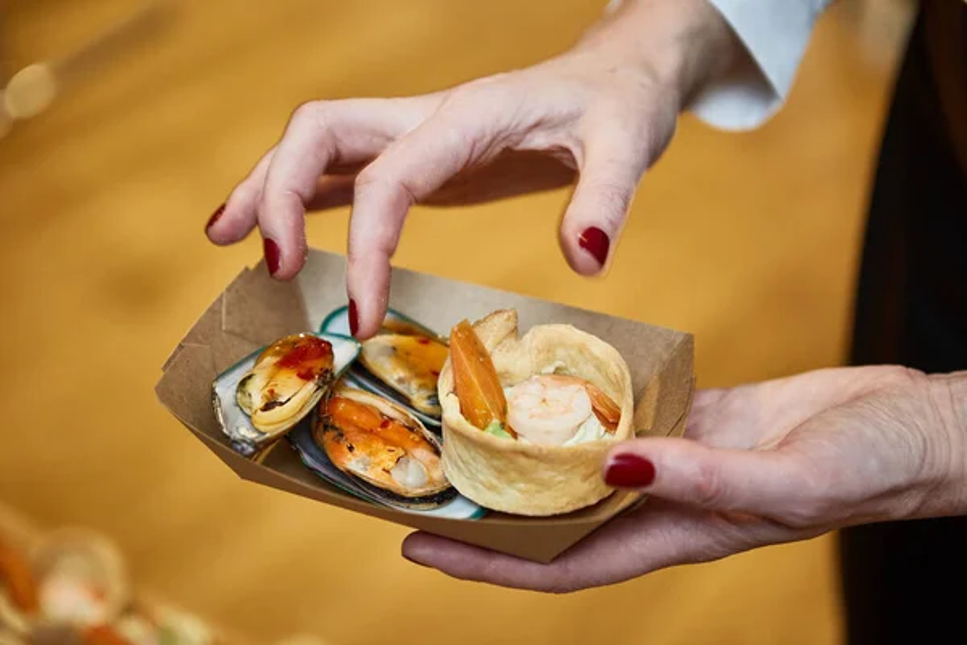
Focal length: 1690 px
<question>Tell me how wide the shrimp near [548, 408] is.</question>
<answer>Around 1.0 inches.</answer>
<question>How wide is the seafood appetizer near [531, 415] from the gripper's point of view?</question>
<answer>Around 2.2 inches.</answer>
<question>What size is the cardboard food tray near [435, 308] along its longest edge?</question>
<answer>Around 6.5 inches.</answer>
